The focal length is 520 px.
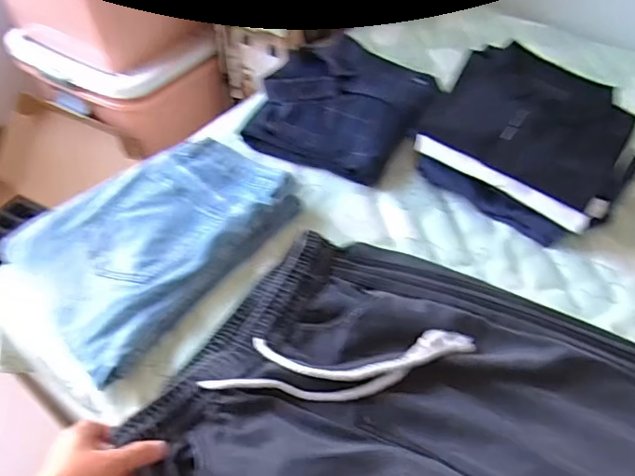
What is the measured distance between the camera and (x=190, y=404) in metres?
0.562

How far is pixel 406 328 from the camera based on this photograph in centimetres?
62.7

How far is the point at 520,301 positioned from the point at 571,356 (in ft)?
0.290

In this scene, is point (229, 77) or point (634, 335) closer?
point (634, 335)

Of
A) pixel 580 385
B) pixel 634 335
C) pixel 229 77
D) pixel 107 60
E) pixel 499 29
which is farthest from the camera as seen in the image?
pixel 229 77

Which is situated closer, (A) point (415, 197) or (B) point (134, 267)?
(B) point (134, 267)

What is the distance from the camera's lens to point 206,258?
681mm

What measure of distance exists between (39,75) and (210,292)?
105.8cm

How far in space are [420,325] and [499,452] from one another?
16.5 cm

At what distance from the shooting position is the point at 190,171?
773mm

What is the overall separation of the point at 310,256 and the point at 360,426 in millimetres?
221

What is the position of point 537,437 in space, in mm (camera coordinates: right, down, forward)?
(228, 207, 542)

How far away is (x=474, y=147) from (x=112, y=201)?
1.725ft

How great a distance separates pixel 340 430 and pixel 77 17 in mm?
1487

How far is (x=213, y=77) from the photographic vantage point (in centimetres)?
136.5

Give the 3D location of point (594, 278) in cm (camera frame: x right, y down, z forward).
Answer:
(37.9, 5.6, 71.7)

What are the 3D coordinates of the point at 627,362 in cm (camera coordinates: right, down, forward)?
(35.2, 14.2, 59.4)

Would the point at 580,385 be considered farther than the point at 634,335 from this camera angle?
No

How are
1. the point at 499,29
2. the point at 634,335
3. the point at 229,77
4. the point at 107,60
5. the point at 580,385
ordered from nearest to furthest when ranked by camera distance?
the point at 580,385, the point at 634,335, the point at 499,29, the point at 107,60, the point at 229,77

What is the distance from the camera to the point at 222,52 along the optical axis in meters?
1.357

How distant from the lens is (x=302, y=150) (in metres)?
0.837

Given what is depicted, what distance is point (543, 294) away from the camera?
69.7cm

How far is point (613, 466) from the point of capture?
1.790ft
